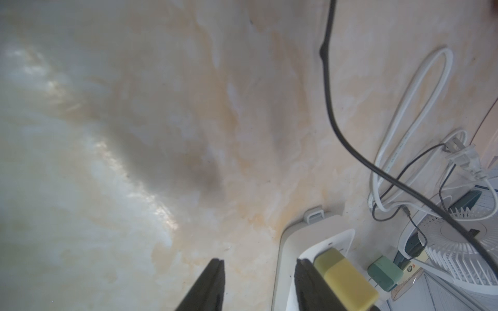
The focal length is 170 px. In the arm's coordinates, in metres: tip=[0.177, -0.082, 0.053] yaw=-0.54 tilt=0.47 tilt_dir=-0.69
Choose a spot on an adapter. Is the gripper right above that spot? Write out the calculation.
Adapter: at (344, 277)
Where the gripper would land: (226, 205)
Error right in the image ≈ 0.082 m
Error up in the image ≈ -0.066 m
Image right, in the arm's axes = (cos(yaw), sin(yaw)) = (cos(-0.54), sin(-0.54)) = (0.858, -0.514)
Image up, in the arm's axes = (-sin(yaw), cos(yaw)) = (0.514, 0.858)
Move = error right × image right + error up × image up = 0.082 × (0.858, -0.514) + (-0.066) × (0.514, 0.858) = (0.036, -0.099) m
Goal = tip + move = (0.177, -0.082) + (0.036, -0.099) = (0.213, -0.181) m
Distance to move = √(0.036² + (-0.099)²) = 0.105 m
Lined up (within 0.02 m)? 0.105 ≥ 0.02, so no
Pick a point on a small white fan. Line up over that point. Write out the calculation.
Small white fan: at (458, 242)
Where the gripper would land: (226, 205)
Error right in the image ≈ 0.362 m
Error up in the image ≈ -0.167 m
Image right, in the arm's axes = (cos(yaw), sin(yaw)) = (cos(-0.54), sin(-0.54)) = (0.858, -0.514)
Image up, in the arm's axes = (-sin(yaw), cos(yaw)) = (0.514, 0.858)
Move = error right × image right + error up × image up = 0.362 × (0.858, -0.514) + (-0.167) × (0.514, 0.858) = (0.225, -0.329) m
Goal = tip + move = (0.177, -0.082) + (0.225, -0.329) = (0.402, -0.411) m
Distance to move = √(0.225² + (-0.329)²) = 0.399 m
Lined up to begin with (within 0.02 m)? 0.399 ≥ 0.02, so no
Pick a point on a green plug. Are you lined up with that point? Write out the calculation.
Green plug: at (385, 273)
Where the gripper would land: (226, 205)
Error right in the image ≈ 0.274 m
Error up in the image ≈ -0.245 m
Image right, in the arm's axes = (cos(yaw), sin(yaw)) = (cos(-0.54), sin(-0.54)) = (0.858, -0.514)
Image up, in the arm's axes = (-sin(yaw), cos(yaw)) = (0.514, 0.858)
Move = error right × image right + error up × image up = 0.274 × (0.858, -0.514) + (-0.245) × (0.514, 0.858) = (0.109, -0.351) m
Goal = tip + move = (0.177, -0.082) + (0.109, -0.351) = (0.286, -0.433) m
Distance to move = √(0.109² + (-0.351)²) = 0.368 m
Lined up (within 0.02 m)? 0.368 ≥ 0.02, so no
